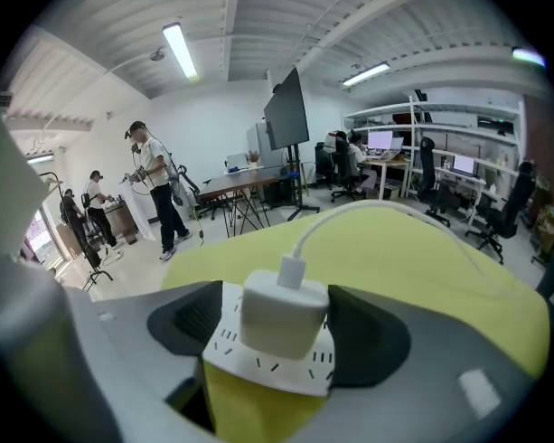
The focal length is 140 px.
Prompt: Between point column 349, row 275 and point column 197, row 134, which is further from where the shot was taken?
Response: Looks like point column 197, row 134.

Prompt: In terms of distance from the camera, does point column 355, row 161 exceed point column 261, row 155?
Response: No

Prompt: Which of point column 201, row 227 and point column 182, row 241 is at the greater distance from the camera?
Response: Point column 201, row 227.

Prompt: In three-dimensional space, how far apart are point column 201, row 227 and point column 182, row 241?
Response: Best guess: 0.42m.

